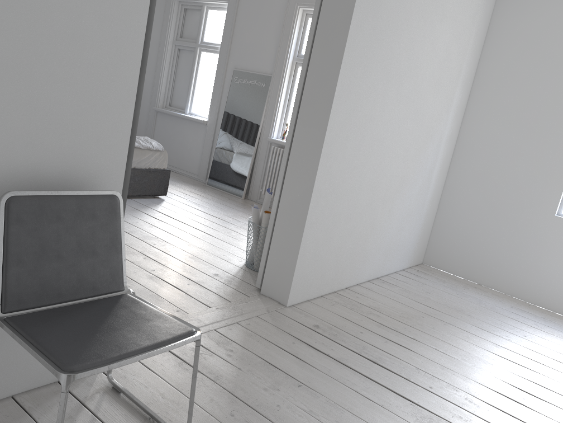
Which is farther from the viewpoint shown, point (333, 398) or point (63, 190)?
point (333, 398)

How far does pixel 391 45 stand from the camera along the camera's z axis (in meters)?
3.22

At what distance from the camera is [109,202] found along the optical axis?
68.5 inches

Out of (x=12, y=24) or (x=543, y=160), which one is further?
(x=543, y=160)

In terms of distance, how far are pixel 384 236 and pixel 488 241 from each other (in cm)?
120

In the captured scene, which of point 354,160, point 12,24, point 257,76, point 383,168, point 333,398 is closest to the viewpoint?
point 12,24

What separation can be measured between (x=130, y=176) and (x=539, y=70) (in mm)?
3865

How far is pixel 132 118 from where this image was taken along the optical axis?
186 centimetres

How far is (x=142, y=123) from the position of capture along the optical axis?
7536mm

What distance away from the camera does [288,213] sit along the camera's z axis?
310 cm

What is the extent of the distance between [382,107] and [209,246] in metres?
1.74

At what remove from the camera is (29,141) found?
1.59 metres

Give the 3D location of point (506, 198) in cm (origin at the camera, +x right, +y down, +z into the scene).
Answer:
(203, -12, 446)

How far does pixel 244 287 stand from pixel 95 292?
166 centimetres

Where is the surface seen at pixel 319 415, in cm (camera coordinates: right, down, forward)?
(16, 85, 208)

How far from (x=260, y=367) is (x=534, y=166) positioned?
10.6ft

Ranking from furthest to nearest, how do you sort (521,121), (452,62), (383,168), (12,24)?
1. (521,121)
2. (452,62)
3. (383,168)
4. (12,24)

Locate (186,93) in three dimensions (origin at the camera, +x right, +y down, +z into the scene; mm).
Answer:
(-1375, -1705, 7149)

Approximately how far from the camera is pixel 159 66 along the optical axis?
7.22 metres

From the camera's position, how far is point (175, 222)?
4.51 metres

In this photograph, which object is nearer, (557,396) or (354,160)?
(557,396)

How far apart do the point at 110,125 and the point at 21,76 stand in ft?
1.15

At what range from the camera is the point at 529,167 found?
4339mm
